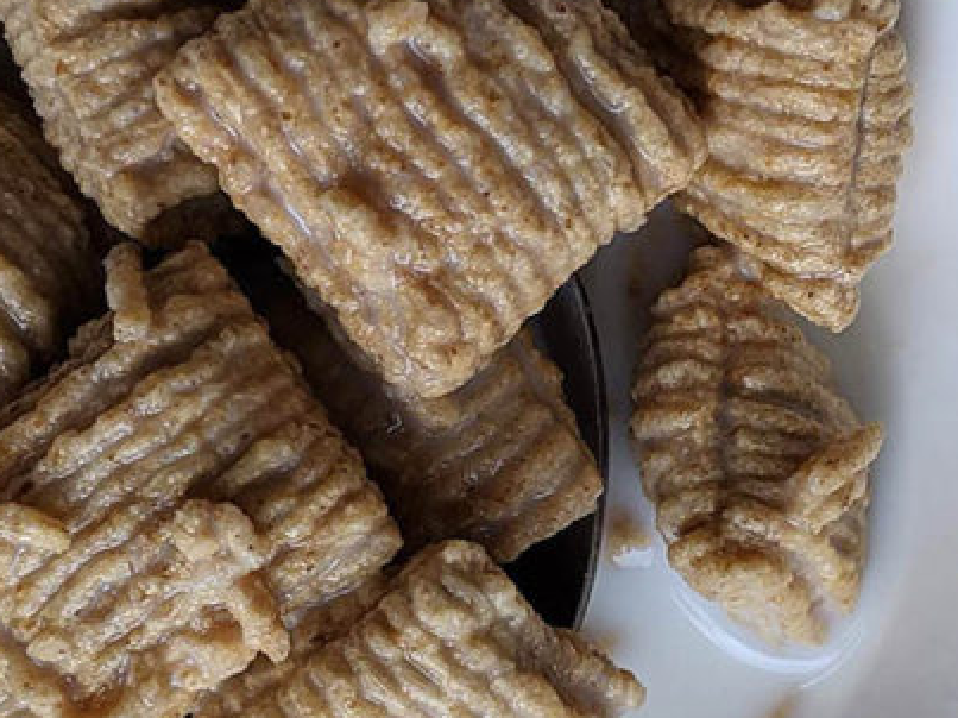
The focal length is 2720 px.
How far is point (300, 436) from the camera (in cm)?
15.9
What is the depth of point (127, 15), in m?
0.160
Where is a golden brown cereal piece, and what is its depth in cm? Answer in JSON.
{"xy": [433, 124], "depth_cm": 15.3}
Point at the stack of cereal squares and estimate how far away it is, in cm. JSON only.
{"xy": [179, 379], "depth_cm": 15.6}
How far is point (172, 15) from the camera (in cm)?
16.1
